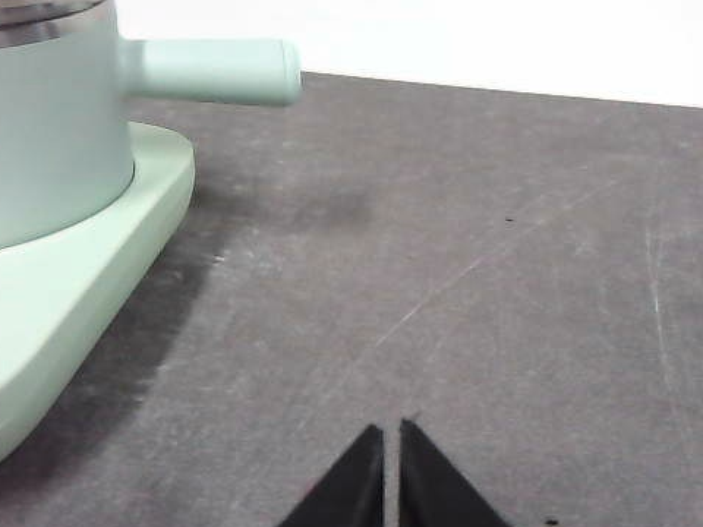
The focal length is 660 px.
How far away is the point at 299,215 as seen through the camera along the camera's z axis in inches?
17.13

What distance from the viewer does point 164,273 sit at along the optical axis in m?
0.369

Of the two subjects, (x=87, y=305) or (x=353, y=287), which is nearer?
(x=87, y=305)

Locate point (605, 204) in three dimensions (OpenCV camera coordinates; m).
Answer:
(0.184, -0.043, 0.473)

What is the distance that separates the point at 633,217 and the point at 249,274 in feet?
0.895

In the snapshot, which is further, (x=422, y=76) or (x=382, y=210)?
(x=422, y=76)

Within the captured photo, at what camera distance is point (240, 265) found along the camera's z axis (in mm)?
379

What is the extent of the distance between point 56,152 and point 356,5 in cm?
45.4

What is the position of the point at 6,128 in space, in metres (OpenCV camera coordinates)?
(-0.130, -0.051, 0.262)

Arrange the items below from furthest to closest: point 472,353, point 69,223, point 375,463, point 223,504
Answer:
1. point 472,353
2. point 69,223
3. point 223,504
4. point 375,463

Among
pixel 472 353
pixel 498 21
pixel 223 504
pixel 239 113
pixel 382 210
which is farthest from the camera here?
pixel 498 21

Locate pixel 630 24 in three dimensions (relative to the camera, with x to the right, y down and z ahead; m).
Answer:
(0.270, -0.232, 0.638)

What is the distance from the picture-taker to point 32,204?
0.281m

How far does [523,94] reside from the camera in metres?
0.686

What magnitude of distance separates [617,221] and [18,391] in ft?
1.241

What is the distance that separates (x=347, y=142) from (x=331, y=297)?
0.732 feet

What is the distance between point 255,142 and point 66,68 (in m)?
0.263

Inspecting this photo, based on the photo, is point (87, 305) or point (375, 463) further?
point (87, 305)

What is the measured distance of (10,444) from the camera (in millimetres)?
229

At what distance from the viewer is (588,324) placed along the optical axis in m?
0.348

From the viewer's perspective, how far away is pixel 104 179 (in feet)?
1.019

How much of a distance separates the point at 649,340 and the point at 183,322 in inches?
9.44

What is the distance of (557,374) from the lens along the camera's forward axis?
31.2 centimetres
